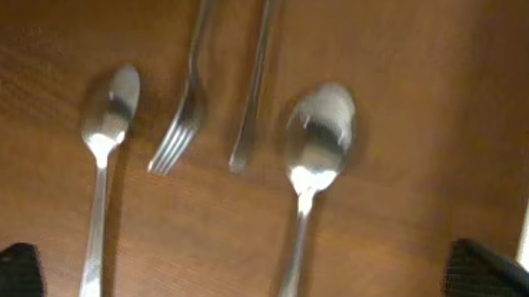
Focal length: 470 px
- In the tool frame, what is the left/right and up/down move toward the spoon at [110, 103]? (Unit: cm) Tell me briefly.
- Move the gripper 9.5 centimeters left and 7.0 centimeters down.
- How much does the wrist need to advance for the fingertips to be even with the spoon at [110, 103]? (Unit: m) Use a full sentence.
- Along where the gripper points, the separation between its tips and the spoon at [110, 103] is 0.218 meters.
